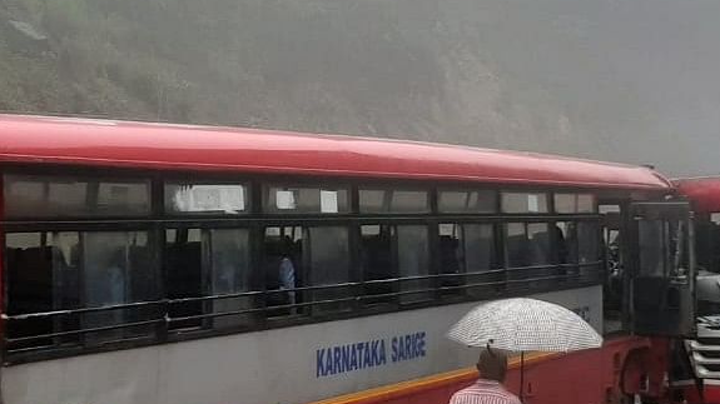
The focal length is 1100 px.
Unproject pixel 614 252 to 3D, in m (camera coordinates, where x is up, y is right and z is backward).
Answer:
(-0.50, 2.52, -10.87)

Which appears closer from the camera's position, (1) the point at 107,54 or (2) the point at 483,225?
(2) the point at 483,225

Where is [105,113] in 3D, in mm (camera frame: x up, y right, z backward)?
(2030, -5784, -25386)

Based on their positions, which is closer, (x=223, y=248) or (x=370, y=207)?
(x=223, y=248)

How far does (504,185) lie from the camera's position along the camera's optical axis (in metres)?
8.77

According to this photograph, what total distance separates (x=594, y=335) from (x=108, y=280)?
3.18 metres

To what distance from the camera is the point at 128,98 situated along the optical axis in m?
26.3

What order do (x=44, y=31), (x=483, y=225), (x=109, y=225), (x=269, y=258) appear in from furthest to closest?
(x=44, y=31) > (x=483, y=225) > (x=269, y=258) > (x=109, y=225)

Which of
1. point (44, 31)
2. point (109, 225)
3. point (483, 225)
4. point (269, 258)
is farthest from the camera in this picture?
point (44, 31)

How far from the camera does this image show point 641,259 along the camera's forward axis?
35.9ft

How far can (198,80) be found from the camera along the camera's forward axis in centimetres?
2992

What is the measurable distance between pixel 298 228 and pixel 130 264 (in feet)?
4.42

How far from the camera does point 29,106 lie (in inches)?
909

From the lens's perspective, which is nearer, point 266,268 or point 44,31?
point 266,268

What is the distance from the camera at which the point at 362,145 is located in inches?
292

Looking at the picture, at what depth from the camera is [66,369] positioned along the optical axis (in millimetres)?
5163

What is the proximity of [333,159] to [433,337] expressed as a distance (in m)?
1.71

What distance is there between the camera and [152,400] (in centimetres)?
557

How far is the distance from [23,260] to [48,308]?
26 centimetres

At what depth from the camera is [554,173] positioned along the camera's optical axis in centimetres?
960

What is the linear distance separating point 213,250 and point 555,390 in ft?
14.1

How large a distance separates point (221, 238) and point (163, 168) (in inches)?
23.5

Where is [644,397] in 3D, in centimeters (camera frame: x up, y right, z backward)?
(-204, 297, -1147)
